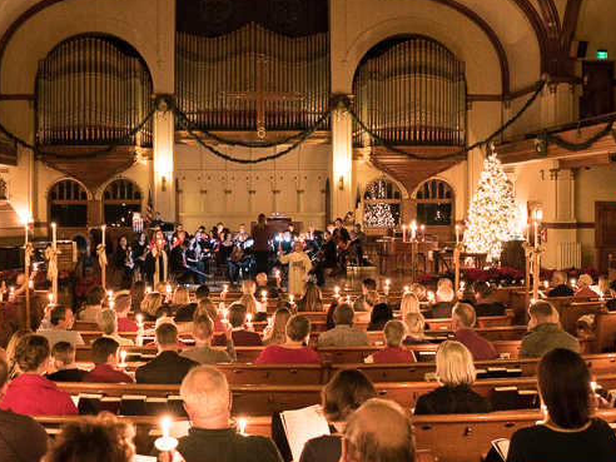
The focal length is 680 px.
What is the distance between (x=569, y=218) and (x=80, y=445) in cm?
1728

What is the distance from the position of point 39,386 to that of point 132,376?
1.34m

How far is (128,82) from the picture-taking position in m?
18.7

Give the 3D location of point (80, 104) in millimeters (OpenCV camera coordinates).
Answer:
(-6344, -3527, 18320)

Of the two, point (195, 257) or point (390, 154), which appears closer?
point (195, 257)

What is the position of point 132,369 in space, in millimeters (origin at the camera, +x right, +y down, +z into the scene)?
(-1464, 1147, 5575)

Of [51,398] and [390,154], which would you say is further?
[390,154]

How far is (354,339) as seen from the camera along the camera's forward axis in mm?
6392

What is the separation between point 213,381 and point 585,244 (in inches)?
657

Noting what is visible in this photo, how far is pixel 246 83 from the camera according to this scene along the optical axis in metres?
19.1

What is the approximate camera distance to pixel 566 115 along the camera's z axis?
1689 centimetres

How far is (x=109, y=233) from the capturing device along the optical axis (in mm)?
18265

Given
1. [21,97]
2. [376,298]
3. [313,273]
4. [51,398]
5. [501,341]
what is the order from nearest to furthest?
[51,398] < [501,341] < [376,298] < [313,273] < [21,97]

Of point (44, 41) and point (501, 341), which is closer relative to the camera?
point (501, 341)

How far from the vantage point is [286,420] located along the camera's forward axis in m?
3.67

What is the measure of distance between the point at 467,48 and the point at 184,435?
1820 centimetres

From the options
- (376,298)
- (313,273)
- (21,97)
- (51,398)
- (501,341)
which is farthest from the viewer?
(21,97)

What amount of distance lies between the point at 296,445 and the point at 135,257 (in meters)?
13.1

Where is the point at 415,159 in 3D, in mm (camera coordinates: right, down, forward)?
(2994, -2036, 19243)

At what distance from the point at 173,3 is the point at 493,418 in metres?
17.3

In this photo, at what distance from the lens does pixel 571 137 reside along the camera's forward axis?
49.8ft

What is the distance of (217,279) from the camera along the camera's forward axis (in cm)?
1683

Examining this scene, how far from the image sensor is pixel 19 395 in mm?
3821
